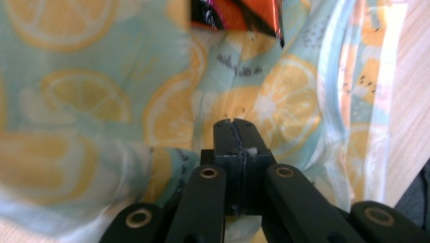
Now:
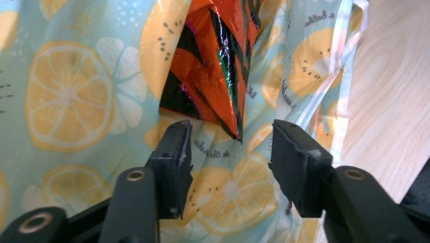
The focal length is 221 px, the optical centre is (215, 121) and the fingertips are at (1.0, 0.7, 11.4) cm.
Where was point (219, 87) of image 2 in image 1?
out of view
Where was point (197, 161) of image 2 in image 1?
[225, 80]
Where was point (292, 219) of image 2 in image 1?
[344, 130]
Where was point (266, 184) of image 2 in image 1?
[306, 91]
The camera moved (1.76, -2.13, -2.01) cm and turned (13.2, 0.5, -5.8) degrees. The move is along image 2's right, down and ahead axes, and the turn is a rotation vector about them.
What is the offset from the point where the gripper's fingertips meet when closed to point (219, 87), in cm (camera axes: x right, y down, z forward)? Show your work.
Same point in image 1: out of view, so can't triangulate
Depth by eye ≈ 12.1 cm
Right of the camera = (x - centre x) * depth / focal length = (219 - 215) * 12.1 / 221 = 0.2 cm
Down from the camera = (y - centre y) * depth / focal length = (87 - 121) * 12.1 / 221 = -1.9 cm
Offset = (right, down, depth) - fingertips = (0.2, -1.9, 12.1) - (1.0, 0.7, 11.4) = (-0.8, -2.6, 0.7) cm
If I closed now, would that point be between the fingertips? no
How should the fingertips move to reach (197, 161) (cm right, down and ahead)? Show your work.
Same point in image 1: (225, 80)
Lens distortion: small
With the camera's turn undone = (225, 80) rotated by (-13.2, -0.5, 5.8) degrees = (224, 132)
Parallax in y = 132 - 161 = -29 px
Pixels from centre = 132 - 121 = 11 px
Depth = (focal length * move down - pixels from centre * move ahead) / parallax = (221 * (-2.13) - 11 * (-2.01)) / (-29) = (-470.73 - (-22.11)) / (-29) = -448.62 / (-29) = 15.5 cm
Right of the camera = (x - centre x) * depth / focal length = (197 - 215) * 15.5 / 221 = -1.3 cm
Down from the camera = (y - centre y) * depth / focal length = (161 - 121) * 15.5 / 221 = 2.8 cm
Offset = (right, down, depth) - fingertips = (-1.3, 2.8, 15.5) - (1.0, 0.7, 11.4) = (-2.3, 2.1, 4.1) cm
If I closed now, would that point be between the fingertips? no
